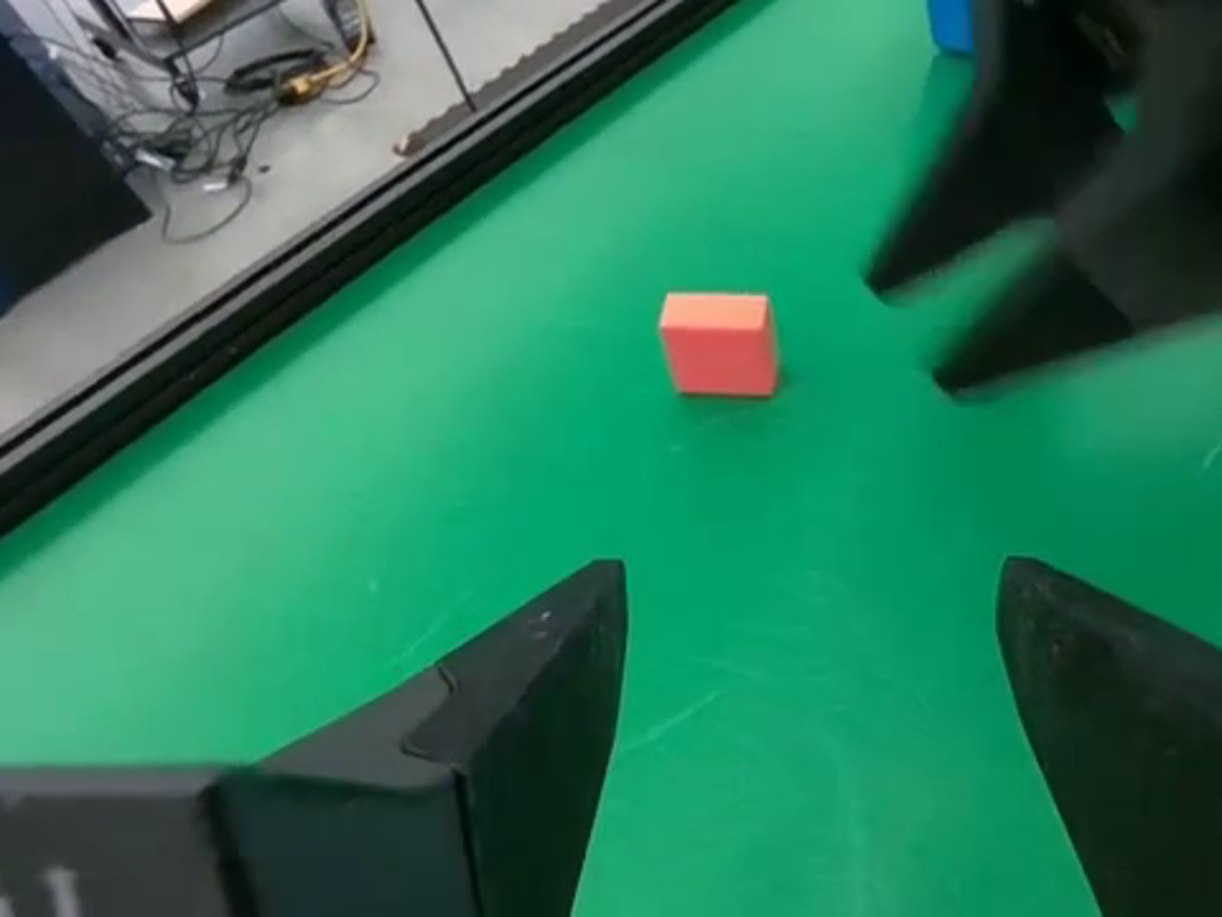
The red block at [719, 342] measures 3.3 cm across.
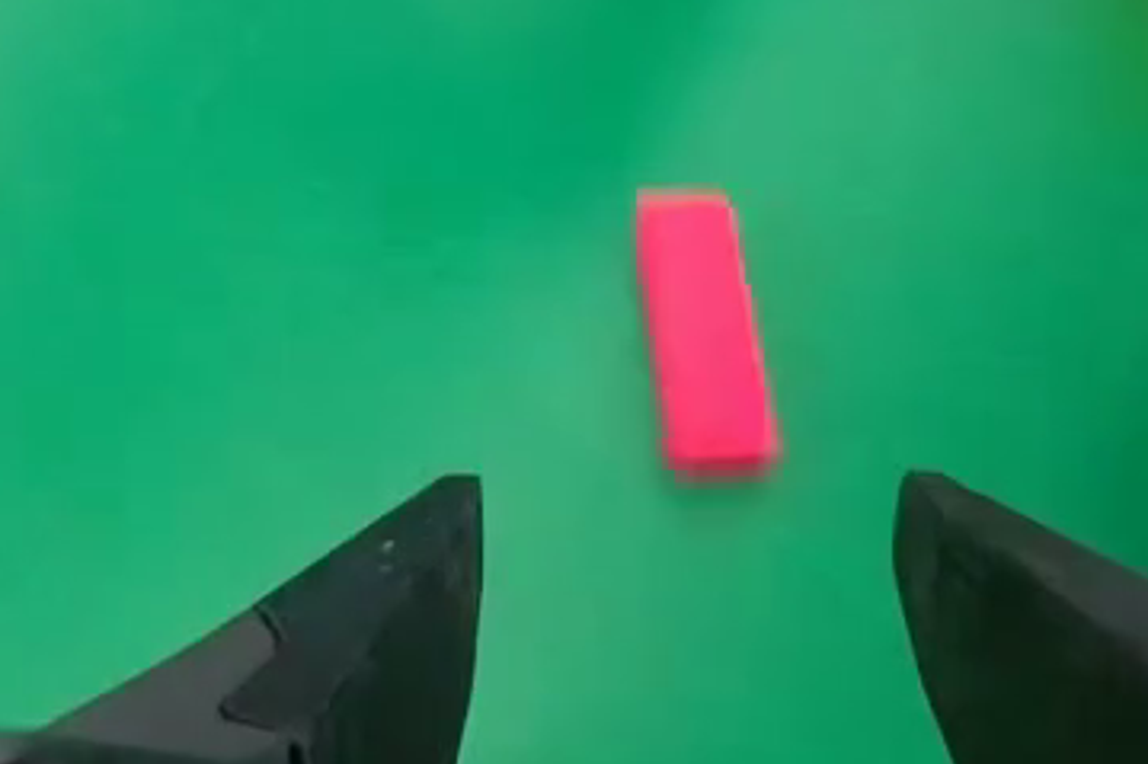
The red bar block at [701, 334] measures 2.8 cm across.
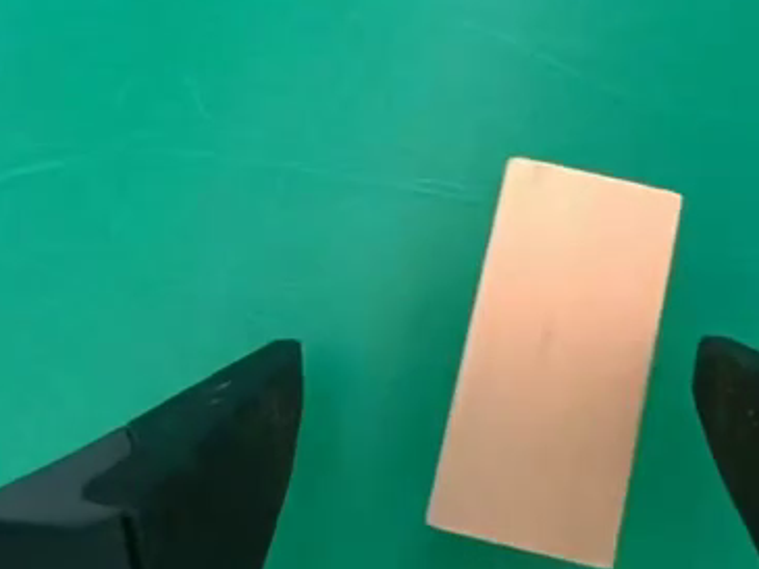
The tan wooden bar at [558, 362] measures 2.8 cm across.
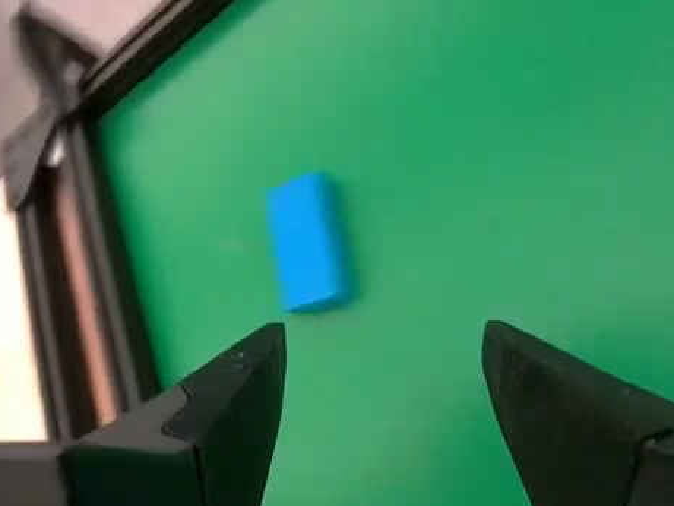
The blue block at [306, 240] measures 3.5 cm across.
